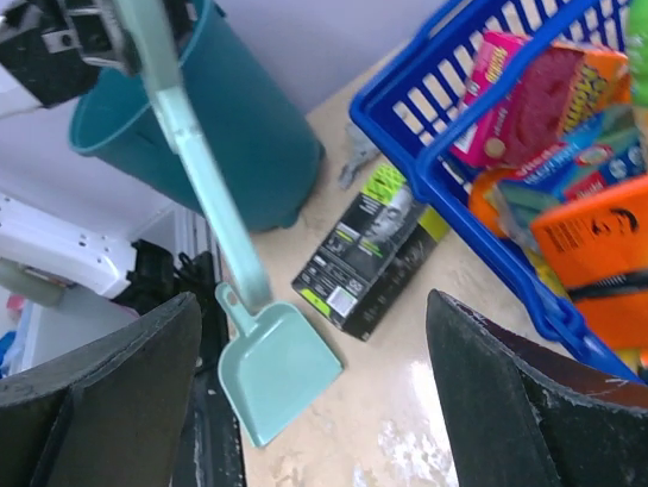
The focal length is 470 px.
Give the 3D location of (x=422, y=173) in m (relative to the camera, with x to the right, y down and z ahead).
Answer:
(0.061, -0.044, 0.293)

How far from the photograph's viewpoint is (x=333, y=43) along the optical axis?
72.9cm

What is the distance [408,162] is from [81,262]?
40.8cm

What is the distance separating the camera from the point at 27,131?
73.7 centimetres

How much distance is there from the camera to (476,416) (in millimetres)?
97

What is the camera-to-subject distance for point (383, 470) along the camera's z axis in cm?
44.9

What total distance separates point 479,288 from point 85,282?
453mm

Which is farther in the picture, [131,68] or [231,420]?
[231,420]

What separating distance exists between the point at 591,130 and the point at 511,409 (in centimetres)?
35.5

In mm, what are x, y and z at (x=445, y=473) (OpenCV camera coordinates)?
(109, 206, 418)

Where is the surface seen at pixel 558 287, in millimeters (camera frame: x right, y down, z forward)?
(163, 31, 326)

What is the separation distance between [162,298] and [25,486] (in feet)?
1.888

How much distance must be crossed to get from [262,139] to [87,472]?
53.1 centimetres

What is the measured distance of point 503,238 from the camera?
1.349ft

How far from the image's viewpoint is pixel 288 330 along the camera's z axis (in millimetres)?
592

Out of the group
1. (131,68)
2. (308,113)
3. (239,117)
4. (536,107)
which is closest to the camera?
(131,68)

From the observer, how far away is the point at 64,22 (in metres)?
0.249

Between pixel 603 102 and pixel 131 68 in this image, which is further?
pixel 603 102

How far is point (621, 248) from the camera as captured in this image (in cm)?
28.0

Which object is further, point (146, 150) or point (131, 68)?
point (146, 150)

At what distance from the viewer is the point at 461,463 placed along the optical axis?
10.6cm

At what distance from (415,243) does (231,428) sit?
0.320 meters

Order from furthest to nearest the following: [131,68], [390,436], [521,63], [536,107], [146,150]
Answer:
[146,150], [390,436], [536,107], [521,63], [131,68]
